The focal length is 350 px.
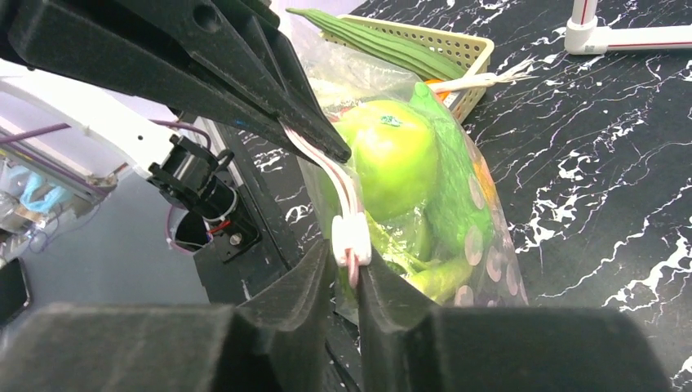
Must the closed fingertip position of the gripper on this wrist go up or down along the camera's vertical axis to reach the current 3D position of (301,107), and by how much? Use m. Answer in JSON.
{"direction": "up", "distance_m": 0.059}

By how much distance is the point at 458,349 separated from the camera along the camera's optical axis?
0.032 metres

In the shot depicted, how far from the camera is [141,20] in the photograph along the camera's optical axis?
0.405 ft

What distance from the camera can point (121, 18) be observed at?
0.395 ft

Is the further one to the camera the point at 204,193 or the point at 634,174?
the point at 204,193

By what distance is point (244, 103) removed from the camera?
0.477 feet

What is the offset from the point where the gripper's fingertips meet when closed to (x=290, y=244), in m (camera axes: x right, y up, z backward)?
(-0.078, -0.045, -0.356)

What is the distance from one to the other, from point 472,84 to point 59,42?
38.5 centimetres

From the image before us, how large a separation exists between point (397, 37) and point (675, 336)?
1.594ft

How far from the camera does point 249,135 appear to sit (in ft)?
2.189

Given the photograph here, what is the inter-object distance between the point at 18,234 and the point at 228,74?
938 mm

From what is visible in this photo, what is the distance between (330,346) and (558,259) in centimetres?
26.7

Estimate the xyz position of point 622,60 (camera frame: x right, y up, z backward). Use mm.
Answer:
(365, 185, -463)

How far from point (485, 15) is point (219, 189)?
52.9 cm

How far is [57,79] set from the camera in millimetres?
388

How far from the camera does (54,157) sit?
68.7cm

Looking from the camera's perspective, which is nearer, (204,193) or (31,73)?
(31,73)

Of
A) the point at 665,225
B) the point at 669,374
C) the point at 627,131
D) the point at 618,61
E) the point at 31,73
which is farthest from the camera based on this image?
the point at 618,61

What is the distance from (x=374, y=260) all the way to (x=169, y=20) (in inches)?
4.26

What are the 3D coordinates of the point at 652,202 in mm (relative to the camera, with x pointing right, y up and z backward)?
(317, -3, -363)

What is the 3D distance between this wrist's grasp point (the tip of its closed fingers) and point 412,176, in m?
0.067

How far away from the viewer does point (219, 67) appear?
0.135 m

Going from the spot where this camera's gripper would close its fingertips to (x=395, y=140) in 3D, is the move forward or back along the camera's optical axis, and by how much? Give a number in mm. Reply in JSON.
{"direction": "forward", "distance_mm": 42}

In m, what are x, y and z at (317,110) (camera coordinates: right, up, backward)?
(-0.014, 0.042, -0.167)

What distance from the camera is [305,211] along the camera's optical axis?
52.0 cm

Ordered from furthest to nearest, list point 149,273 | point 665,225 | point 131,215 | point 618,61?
1. point 131,215
2. point 149,273
3. point 618,61
4. point 665,225

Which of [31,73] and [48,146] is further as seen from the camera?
[48,146]
